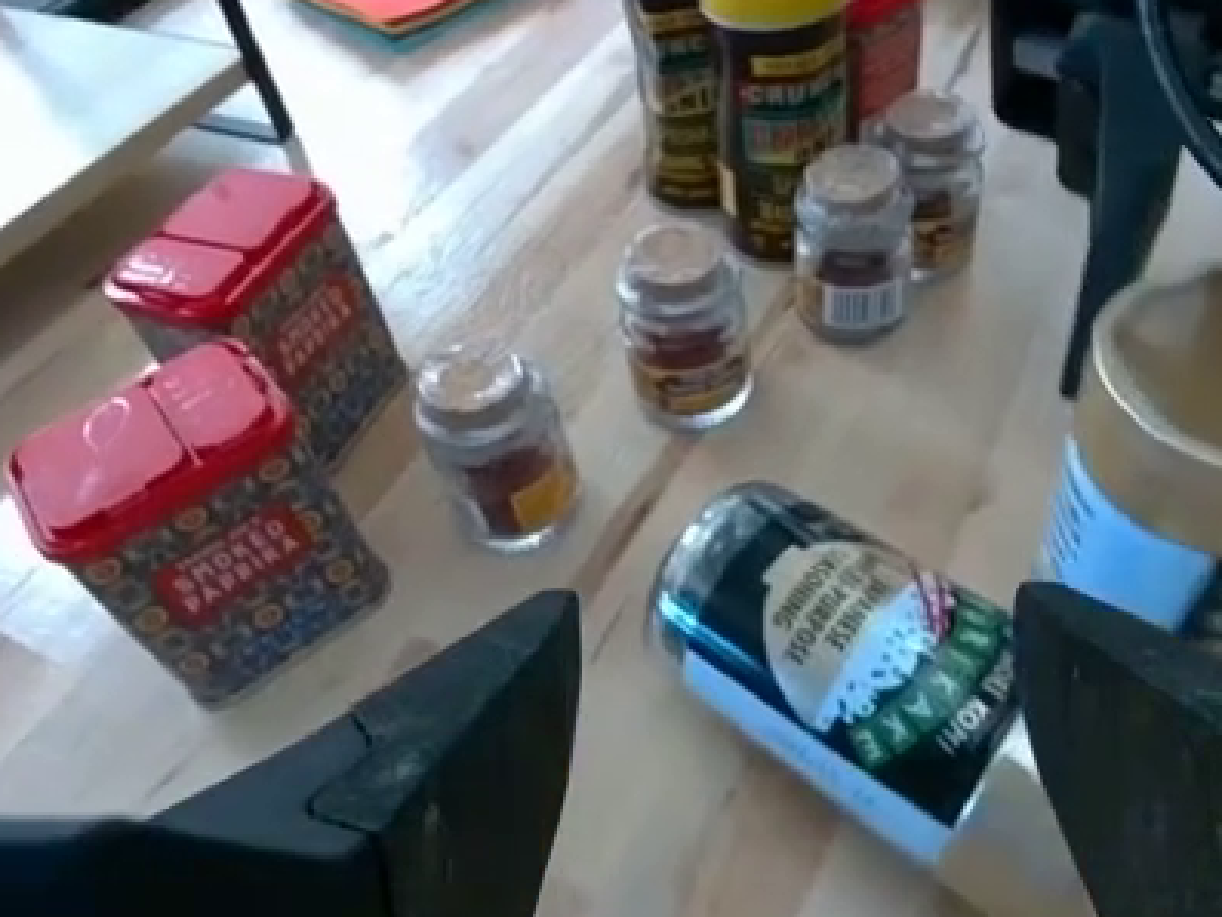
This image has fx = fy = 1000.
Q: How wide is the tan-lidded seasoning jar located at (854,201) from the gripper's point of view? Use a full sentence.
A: A gripper closing on the tan-lidded seasoning jar located at (854,201) needs an opening of about 37 millimeters.
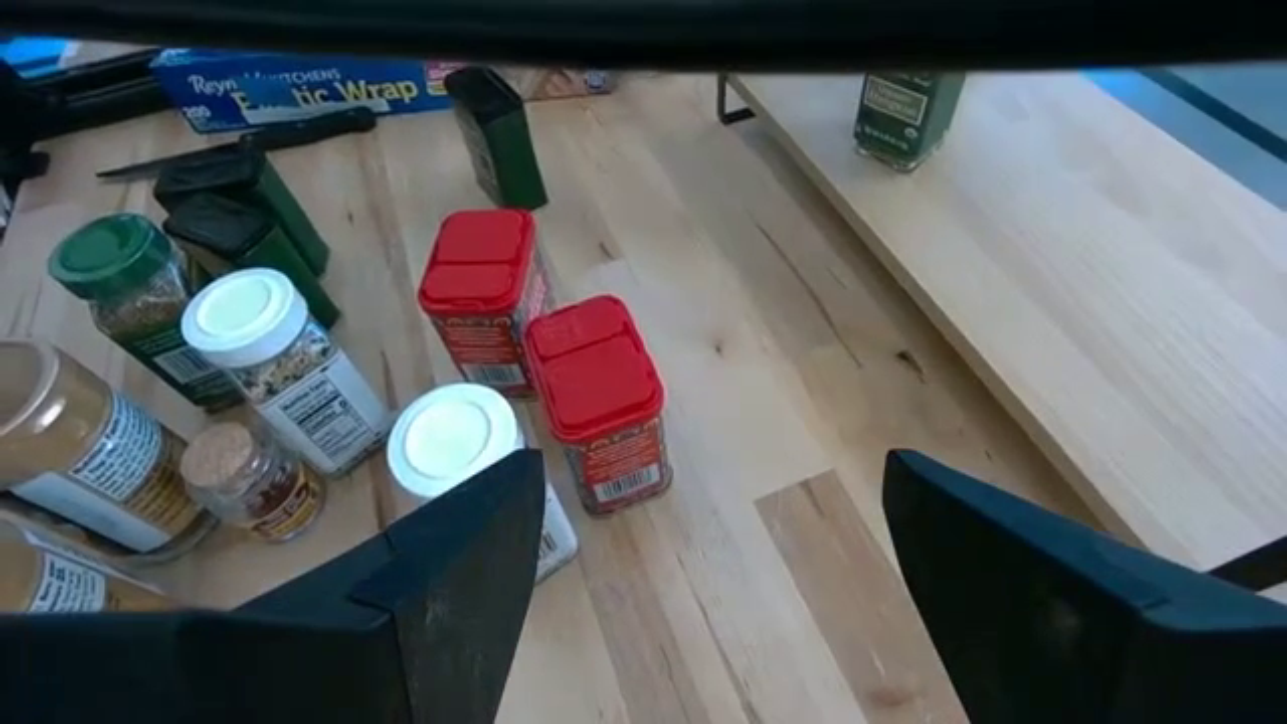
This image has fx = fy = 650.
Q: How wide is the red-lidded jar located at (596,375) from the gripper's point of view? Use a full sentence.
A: A gripper closing on the red-lidded jar located at (596,375) needs an opening of about 46 millimeters.
